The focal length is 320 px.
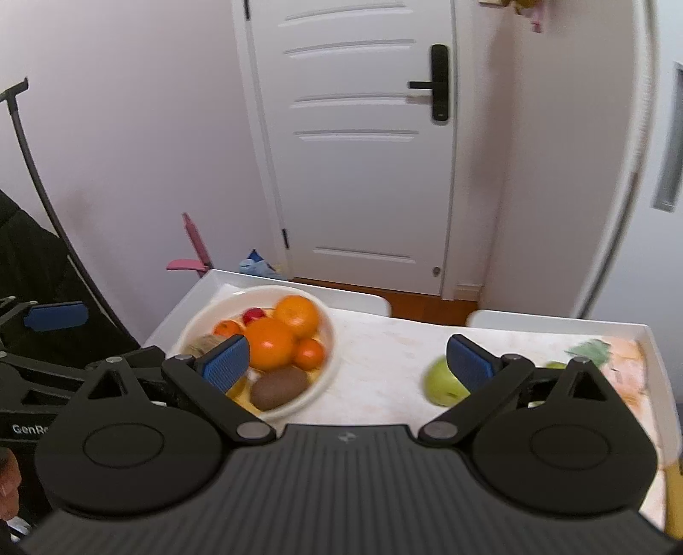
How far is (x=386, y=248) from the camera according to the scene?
1.399 m

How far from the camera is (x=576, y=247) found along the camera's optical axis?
0.406 m

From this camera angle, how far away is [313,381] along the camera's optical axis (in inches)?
12.74

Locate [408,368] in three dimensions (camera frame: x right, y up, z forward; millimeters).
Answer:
(72, -116, 341)

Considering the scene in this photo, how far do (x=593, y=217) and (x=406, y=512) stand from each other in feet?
1.556

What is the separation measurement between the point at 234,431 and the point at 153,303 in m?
0.979

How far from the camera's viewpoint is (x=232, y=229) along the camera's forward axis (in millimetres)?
1210

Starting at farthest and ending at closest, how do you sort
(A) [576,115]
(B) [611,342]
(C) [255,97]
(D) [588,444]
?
(C) [255,97]
(A) [576,115]
(B) [611,342]
(D) [588,444]

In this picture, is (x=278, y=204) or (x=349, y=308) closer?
(x=349, y=308)

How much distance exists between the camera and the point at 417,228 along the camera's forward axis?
129.1 cm

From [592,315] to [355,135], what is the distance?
3.277 ft

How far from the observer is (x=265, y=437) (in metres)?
0.055

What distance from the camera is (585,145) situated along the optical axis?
36.0cm

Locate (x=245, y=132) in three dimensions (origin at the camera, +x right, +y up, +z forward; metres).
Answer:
(-0.409, 0.545, 1.188)

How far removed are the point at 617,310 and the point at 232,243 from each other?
1.240 metres

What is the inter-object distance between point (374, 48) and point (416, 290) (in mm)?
1071

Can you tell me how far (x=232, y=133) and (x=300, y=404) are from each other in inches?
44.03

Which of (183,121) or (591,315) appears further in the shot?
(183,121)

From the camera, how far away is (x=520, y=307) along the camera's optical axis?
722mm

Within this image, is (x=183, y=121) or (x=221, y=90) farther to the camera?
(x=221, y=90)

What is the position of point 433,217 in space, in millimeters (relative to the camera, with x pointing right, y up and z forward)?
(356, 190, 1236)

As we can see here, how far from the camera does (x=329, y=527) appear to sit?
34 mm

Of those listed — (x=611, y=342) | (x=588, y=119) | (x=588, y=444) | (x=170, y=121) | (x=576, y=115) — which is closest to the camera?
(x=588, y=444)
